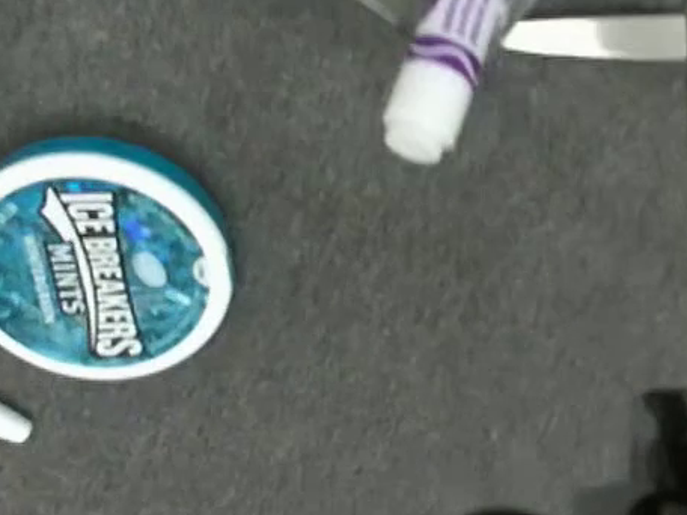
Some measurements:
### distance camera the spot at (x=306, y=395)
Measure in inches. Format: JSON
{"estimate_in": 15.5}

### distance camera the spot at (x=540, y=276)
Measure in inches. Format: JSON
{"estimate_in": 14.5}

### distance camera the spot at (x=73, y=106)
Measure in inches. Format: JSON
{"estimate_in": 13.4}

### distance camera the spot at (x=384, y=217)
Measure in inches. Format: JSON
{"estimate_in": 14.1}

### distance camera the spot at (x=210, y=106)
Measure in inches. Format: JSON
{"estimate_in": 13.4}

